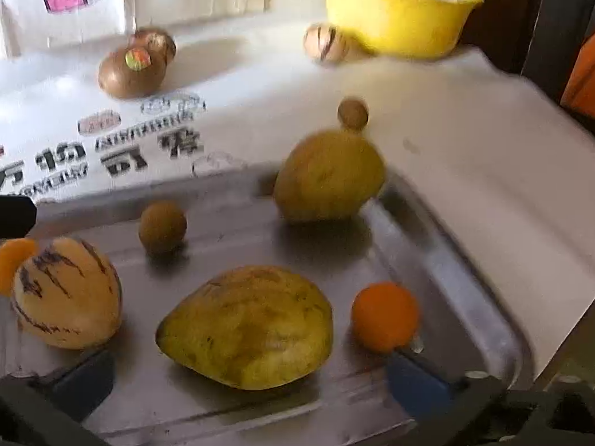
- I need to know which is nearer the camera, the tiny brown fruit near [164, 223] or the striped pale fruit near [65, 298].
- The striped pale fruit
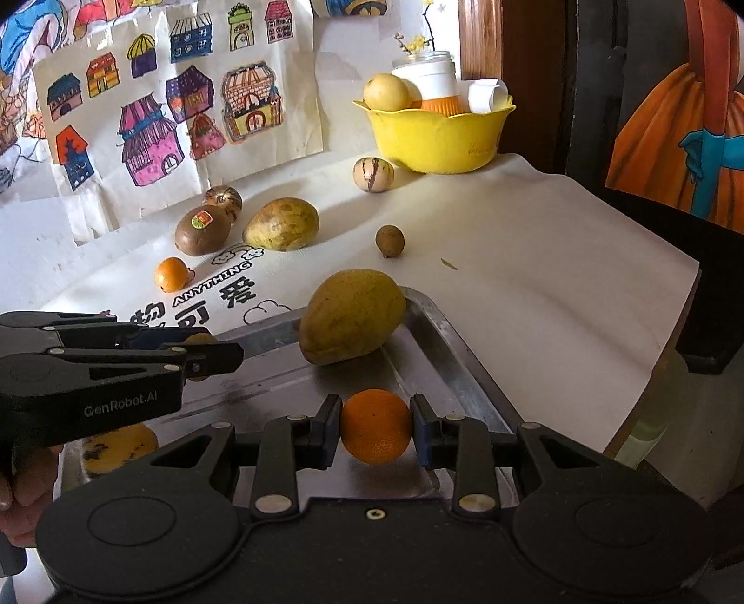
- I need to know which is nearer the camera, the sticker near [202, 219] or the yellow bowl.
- The sticker
